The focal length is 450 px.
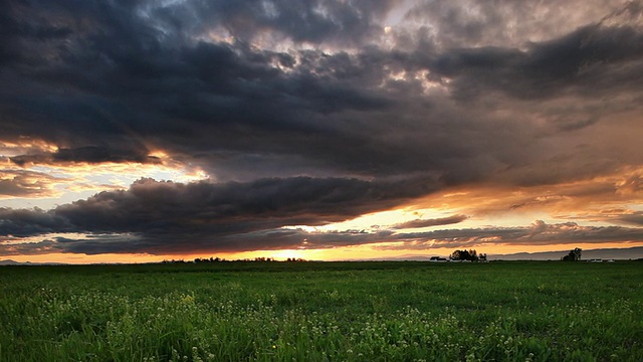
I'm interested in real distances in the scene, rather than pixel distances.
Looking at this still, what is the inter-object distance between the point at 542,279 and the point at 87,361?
34740mm

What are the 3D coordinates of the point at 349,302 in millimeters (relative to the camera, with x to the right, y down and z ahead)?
(1155, 5062, 18891)

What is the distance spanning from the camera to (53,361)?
751cm

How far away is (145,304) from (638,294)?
24.4m

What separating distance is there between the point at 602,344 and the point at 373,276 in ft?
106

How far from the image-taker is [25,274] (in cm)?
6247

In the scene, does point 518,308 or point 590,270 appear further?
point 590,270

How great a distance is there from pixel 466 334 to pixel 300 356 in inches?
157

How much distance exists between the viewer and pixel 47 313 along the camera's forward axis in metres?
11.6

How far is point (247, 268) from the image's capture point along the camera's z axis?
240 ft

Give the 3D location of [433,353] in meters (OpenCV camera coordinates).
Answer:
(1.97, 3.02, 7.93)

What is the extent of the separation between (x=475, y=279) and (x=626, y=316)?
919 inches

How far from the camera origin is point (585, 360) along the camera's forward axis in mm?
7957

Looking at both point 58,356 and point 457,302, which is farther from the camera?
point 457,302

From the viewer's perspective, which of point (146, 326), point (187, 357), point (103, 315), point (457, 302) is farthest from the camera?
point (457, 302)

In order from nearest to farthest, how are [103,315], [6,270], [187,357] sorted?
[187,357], [103,315], [6,270]

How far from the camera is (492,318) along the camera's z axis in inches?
552

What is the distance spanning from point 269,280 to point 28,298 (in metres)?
23.9

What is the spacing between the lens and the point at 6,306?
12.8 m

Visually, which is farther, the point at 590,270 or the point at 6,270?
the point at 6,270

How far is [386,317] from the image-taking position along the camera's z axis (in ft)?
47.1

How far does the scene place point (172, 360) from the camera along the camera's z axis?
284 inches

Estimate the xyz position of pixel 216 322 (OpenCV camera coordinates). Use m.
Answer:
(-2.15, 2.89, 9.23)
